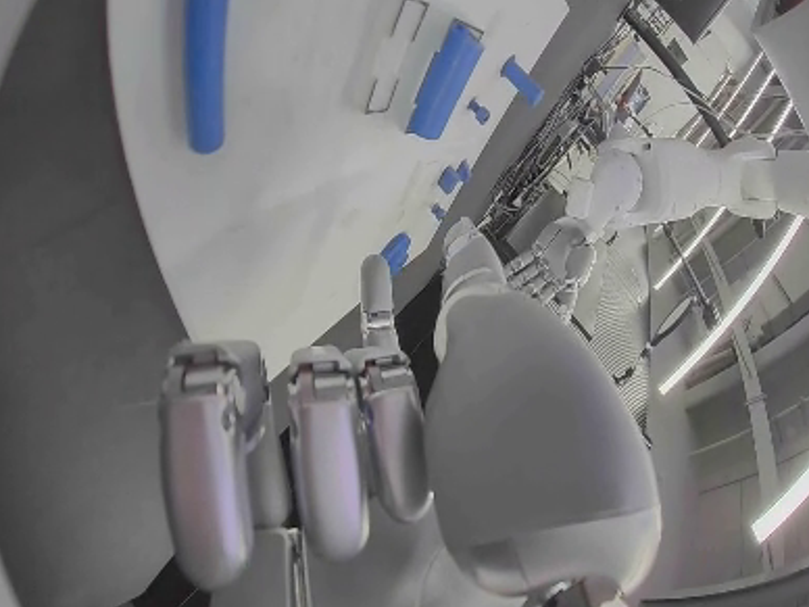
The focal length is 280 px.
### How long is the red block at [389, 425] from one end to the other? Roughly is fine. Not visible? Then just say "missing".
missing

